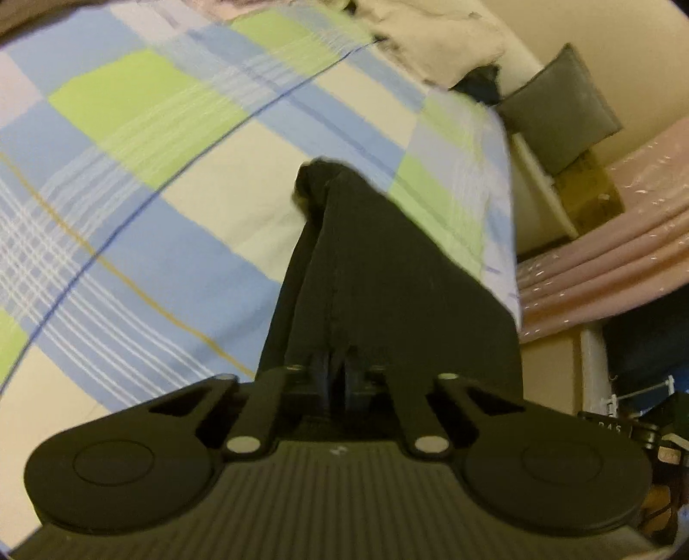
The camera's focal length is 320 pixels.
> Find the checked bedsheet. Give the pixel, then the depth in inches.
[142, 129], 8.7 in
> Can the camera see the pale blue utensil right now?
no
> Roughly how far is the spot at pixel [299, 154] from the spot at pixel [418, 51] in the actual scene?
21.9 in
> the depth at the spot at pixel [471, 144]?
22.6 in
